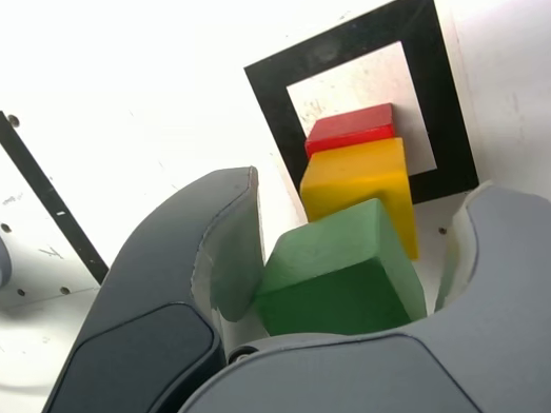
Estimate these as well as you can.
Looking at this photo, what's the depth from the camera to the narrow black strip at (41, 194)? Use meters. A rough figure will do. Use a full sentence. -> Relative to the camera, the narrow black strip at (41, 194) sits at a depth of 0.30 meters.
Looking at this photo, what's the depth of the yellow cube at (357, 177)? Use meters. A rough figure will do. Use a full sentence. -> Relative to the camera, the yellow cube at (357, 177) sits at a depth of 0.16 meters.
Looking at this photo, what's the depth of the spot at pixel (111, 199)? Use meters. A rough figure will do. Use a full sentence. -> Relative to the camera, the spot at pixel (111, 199) sits at a depth of 0.29 meters.
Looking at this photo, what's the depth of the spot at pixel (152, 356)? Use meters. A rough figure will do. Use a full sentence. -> Relative to the camera, the spot at pixel (152, 356) sits at a depth of 0.07 meters.
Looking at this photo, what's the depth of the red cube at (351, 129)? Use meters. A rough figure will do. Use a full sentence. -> Relative to the camera, the red cube at (351, 129) sits at a depth of 0.19 meters.
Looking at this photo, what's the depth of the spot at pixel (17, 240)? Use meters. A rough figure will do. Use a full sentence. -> Relative to the camera, the spot at pixel (17, 240) sits at a depth of 0.33 meters.
